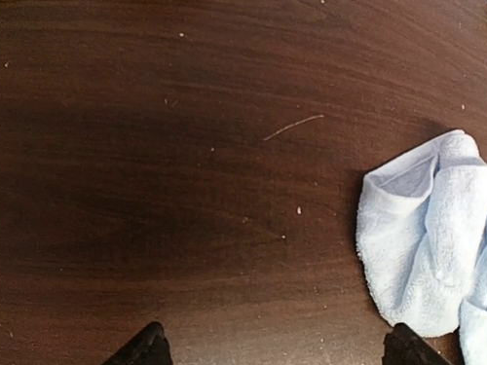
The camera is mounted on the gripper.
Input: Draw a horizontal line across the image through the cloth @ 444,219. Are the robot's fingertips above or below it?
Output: Below.
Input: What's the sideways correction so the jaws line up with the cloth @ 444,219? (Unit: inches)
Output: Right: 5 in.
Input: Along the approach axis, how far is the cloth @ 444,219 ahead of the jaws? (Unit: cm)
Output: 13 cm.
